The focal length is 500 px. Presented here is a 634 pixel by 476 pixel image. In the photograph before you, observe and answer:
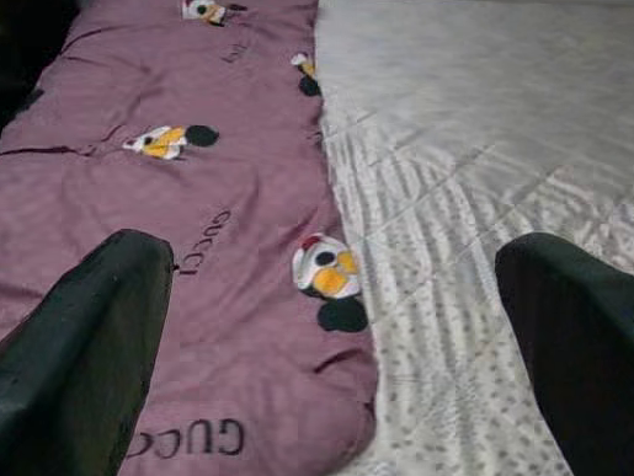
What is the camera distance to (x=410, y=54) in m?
1.030

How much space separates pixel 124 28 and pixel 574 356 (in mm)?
1058

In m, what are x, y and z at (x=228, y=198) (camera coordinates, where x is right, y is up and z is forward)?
(-0.111, 0.049, 0.619)

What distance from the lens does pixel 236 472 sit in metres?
0.354

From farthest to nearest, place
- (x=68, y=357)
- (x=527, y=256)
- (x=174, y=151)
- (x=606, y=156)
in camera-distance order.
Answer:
1. (x=606, y=156)
2. (x=174, y=151)
3. (x=527, y=256)
4. (x=68, y=357)

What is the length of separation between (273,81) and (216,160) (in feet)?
0.778

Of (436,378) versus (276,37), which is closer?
(436,378)

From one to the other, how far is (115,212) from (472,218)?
45.3 centimetres

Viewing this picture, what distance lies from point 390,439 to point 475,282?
0.221 meters

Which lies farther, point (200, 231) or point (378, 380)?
point (200, 231)

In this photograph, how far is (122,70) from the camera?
856 mm

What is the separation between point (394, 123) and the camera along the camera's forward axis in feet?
2.701

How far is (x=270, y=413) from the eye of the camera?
0.381m

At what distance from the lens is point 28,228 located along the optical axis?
22.25 inches

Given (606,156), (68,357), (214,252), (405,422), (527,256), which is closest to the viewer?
(68,357)

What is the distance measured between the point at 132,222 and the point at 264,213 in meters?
0.156

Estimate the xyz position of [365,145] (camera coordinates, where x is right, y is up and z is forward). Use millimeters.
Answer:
(74, 143, 773)

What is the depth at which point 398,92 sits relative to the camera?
90.2 cm

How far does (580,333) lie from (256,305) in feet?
1.454

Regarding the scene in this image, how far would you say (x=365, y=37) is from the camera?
1.082m

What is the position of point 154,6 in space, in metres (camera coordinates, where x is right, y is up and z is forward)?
(-0.337, 0.480, 1.004)

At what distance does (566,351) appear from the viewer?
3.20 inches
